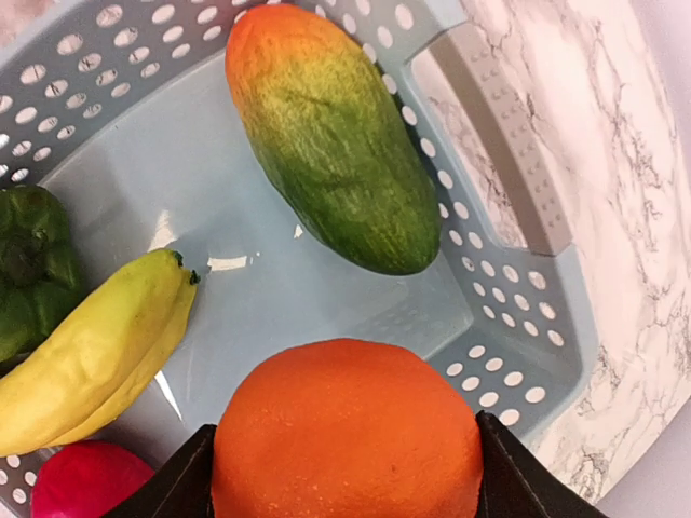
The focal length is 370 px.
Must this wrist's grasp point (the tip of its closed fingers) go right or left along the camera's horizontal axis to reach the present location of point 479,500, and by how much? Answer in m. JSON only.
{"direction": "right", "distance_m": 0.037}

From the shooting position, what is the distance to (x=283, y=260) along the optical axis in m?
0.170

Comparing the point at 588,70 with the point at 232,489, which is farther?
the point at 588,70

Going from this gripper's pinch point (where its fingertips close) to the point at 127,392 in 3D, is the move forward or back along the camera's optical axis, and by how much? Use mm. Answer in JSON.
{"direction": "forward", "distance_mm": 27}

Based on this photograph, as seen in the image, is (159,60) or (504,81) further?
(159,60)

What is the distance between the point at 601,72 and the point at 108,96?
1.013 feet

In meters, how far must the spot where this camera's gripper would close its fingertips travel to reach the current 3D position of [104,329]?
0.083

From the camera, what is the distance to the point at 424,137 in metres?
0.131

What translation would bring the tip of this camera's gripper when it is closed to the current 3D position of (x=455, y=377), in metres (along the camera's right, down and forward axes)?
(0.056, 0.007, 0.074)

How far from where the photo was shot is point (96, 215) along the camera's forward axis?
14.8 centimetres

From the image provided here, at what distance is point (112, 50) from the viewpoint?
0.103 m

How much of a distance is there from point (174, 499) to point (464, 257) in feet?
0.480

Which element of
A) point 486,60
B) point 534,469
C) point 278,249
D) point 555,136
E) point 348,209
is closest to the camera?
point 534,469

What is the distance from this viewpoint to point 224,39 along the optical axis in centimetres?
14.1

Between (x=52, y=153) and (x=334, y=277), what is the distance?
147mm

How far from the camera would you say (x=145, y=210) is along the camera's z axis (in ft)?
0.502

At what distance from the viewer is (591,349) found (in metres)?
0.120

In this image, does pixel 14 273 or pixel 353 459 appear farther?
pixel 14 273

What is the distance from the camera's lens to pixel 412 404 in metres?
0.076

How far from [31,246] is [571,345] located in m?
0.214

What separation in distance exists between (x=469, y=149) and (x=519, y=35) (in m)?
0.141

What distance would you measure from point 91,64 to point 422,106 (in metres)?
0.121

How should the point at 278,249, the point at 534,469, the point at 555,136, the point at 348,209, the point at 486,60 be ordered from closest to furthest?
the point at 534,469 → the point at 486,60 → the point at 348,209 → the point at 278,249 → the point at 555,136

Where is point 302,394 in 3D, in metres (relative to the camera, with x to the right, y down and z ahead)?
(-0.007, 0.030, 0.077)

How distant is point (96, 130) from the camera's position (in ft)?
0.460

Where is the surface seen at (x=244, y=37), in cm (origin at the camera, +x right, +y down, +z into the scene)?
(-3.2, -7.5, 11.1)

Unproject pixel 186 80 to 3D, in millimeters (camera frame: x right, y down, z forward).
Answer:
(-69, -81, 148)
